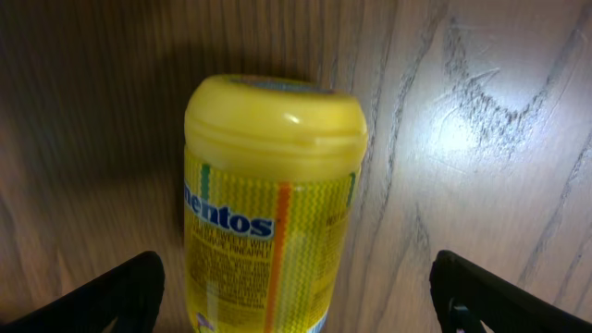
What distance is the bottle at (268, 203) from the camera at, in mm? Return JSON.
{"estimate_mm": 78}

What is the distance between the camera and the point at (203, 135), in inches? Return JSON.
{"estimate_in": 3.1}

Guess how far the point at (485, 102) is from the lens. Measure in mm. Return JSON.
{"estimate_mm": 121}

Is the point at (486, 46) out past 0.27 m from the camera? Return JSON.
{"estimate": false}

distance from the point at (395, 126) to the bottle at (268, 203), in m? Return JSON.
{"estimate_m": 0.074}

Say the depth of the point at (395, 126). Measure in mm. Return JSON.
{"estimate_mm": 126}

